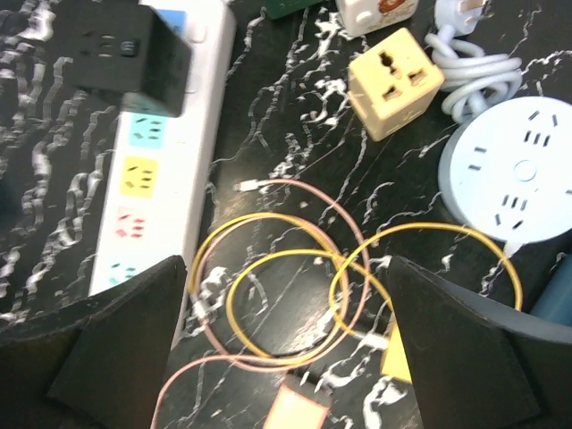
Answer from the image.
Q: If the round white socket hub were nudged toward the picture's centre line, which way would it travel, left or right?
A: Left.
Q: In pixel coordinates, is x of the round white socket hub minus x of the black cube adapter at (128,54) negative or positive?
A: Positive.
